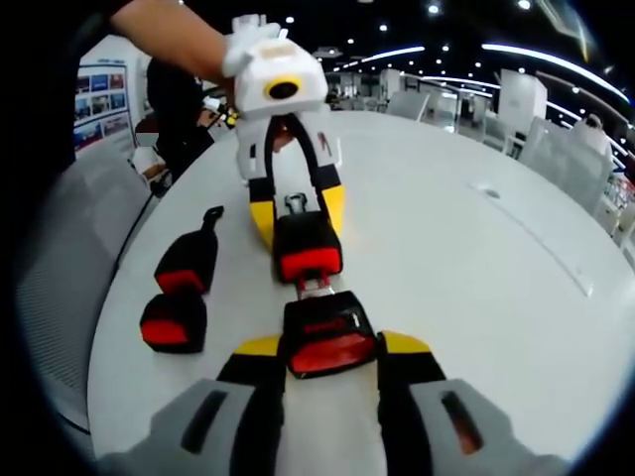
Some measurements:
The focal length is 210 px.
1. Depth ordering question: the spot at x=249, y=132 in front of the spot at x=408, y=353 relative to the camera? Return a boolean.
false
2. Depth ordering question: the spot at x=476, y=114 in front of the spot at x=439, y=333 relative to the camera? Return a boolean.
false
3. Depth ordering question: the spot at x=222, y=187 in front of the spot at x=364, y=64 relative to the camera? Return a boolean.
true
4. Say the depth of the spot at x=346, y=276. I need it in millimetres. No need to be exact. Reply in plain English.
Close to 168 mm.
